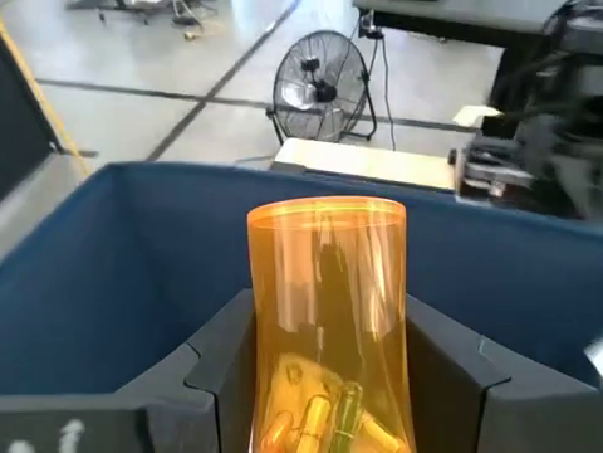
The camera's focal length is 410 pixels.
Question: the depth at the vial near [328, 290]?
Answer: 82 mm.

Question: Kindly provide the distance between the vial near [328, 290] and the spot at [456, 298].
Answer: 250 mm.

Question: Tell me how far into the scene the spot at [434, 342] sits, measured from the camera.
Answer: 75 mm.

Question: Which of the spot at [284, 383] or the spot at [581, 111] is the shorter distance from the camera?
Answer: The spot at [284, 383].

